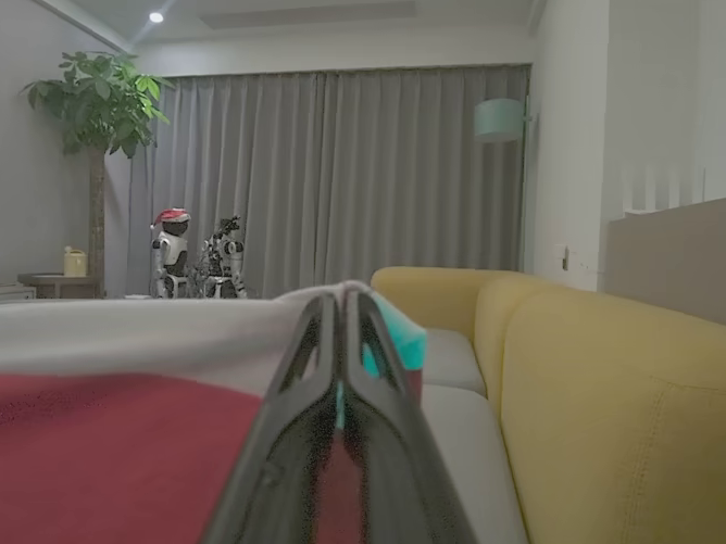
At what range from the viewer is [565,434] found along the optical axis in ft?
2.39

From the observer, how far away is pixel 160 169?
13.573 ft

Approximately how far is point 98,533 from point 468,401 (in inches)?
58.99

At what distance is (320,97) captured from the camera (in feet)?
13.12

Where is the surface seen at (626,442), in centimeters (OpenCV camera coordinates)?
(26.6, 17.3, 55.2)

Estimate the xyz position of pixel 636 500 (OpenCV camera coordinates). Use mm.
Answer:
(265, 222, 529)

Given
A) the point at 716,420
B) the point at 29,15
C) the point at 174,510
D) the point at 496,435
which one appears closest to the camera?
the point at 174,510

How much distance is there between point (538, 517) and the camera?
82.4 centimetres

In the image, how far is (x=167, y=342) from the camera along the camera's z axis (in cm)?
13.0

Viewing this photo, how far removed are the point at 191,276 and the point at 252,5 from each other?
1.96 m

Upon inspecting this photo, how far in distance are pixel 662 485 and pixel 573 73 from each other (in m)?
2.19

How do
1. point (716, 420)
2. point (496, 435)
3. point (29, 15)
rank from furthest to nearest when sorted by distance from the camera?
point (29, 15) → point (496, 435) → point (716, 420)

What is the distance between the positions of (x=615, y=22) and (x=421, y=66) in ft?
7.19

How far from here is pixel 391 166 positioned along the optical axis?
3930 mm

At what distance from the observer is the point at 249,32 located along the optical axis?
4.07 m

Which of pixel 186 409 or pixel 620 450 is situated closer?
pixel 186 409

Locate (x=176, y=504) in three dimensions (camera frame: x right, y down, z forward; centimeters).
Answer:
(-3.9, 4.9, 11.0)

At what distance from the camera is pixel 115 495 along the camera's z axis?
0.372 ft

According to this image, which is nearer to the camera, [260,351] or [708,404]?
[260,351]

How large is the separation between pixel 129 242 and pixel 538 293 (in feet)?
11.39

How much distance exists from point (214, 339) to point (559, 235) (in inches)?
99.92

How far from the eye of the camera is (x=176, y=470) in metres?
0.11

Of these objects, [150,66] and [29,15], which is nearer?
[29,15]
